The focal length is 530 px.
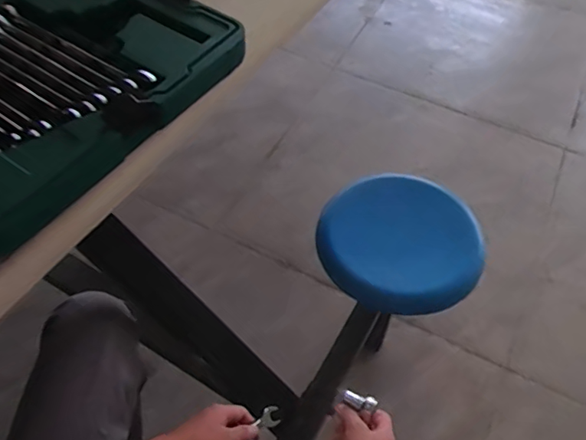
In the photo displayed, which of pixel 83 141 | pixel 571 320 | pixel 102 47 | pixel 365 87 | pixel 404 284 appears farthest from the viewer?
pixel 365 87

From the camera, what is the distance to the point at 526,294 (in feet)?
4.415

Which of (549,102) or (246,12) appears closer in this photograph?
(246,12)

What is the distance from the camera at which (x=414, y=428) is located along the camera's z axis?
1143 mm

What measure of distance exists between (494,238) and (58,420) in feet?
3.819

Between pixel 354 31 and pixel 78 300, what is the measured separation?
154.6cm

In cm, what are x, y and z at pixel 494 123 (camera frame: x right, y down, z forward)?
(64.6, -30.9, 171.2)

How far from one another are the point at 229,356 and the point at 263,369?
6.9 cm

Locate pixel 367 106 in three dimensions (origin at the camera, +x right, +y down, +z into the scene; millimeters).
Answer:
(237, -363, 1690)

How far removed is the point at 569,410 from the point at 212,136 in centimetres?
112.8

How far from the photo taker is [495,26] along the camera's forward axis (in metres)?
2.060

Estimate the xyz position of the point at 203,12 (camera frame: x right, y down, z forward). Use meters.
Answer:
(-0.108, -0.250, 0.633)

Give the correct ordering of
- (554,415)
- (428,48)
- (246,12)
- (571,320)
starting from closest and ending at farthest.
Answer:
1. (246,12)
2. (554,415)
3. (571,320)
4. (428,48)

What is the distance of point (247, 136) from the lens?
158.7 cm

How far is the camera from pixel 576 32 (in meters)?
1.992

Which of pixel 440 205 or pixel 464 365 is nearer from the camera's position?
pixel 440 205

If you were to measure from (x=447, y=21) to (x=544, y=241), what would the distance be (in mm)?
989

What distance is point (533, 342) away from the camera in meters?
1.277

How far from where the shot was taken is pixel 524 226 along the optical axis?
1475mm

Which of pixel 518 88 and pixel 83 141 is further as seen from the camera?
pixel 518 88

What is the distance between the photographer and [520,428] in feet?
3.682

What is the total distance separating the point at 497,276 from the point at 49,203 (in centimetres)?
117.0

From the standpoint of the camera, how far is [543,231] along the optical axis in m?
1.467
